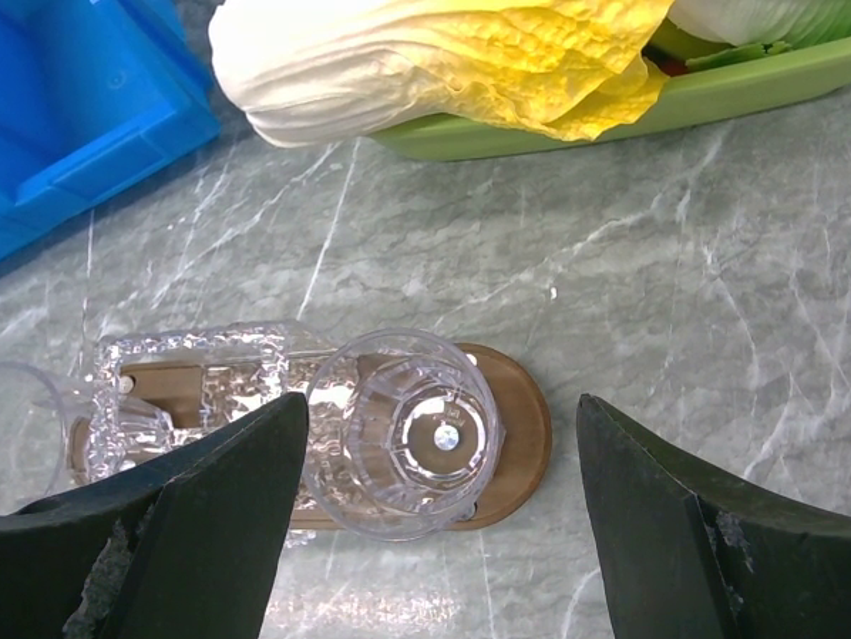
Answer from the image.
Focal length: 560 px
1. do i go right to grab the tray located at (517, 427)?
Yep
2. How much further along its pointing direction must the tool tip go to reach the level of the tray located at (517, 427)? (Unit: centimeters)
7.4 centimetres
